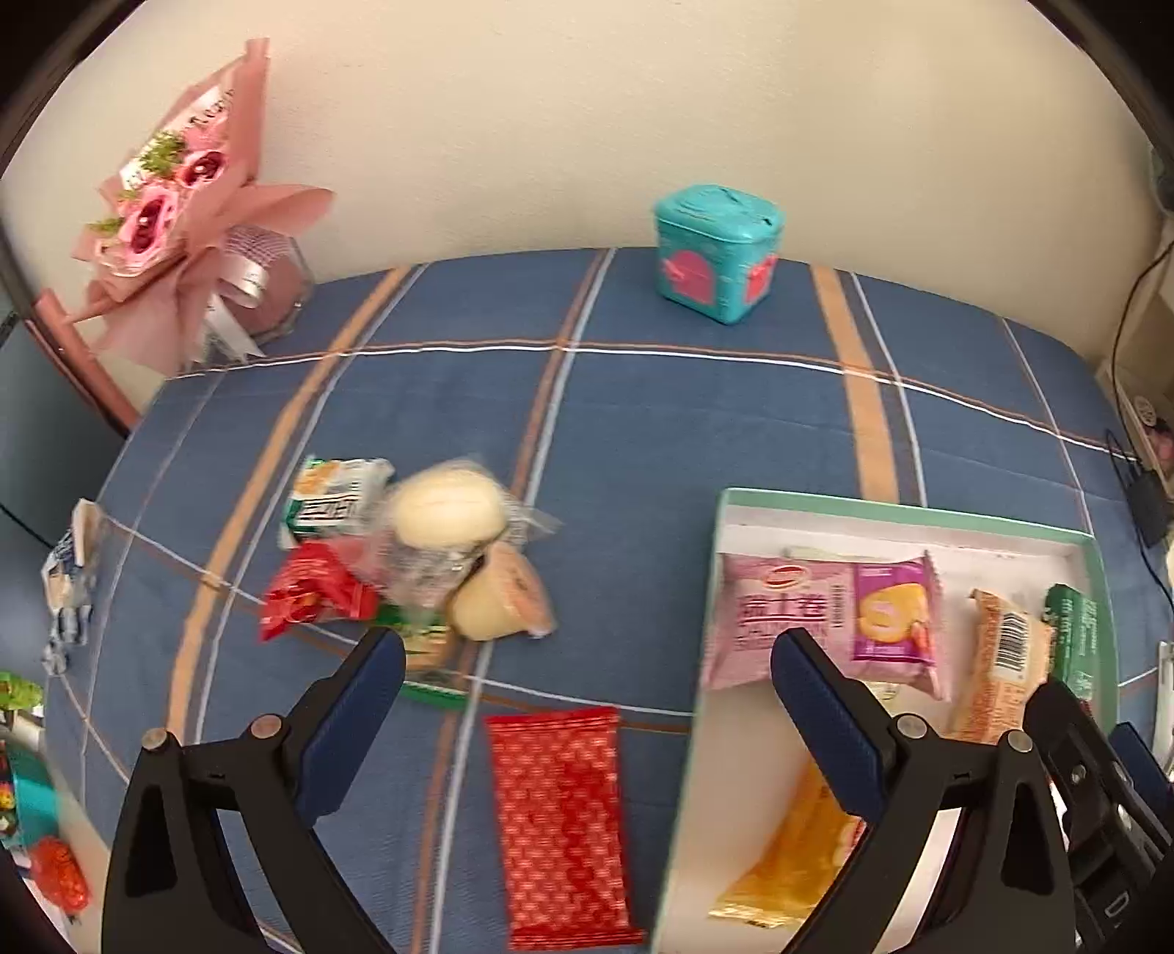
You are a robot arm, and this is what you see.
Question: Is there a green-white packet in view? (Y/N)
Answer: Y

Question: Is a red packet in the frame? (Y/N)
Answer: Y

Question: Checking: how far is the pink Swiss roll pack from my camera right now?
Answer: That's 5.7 in.

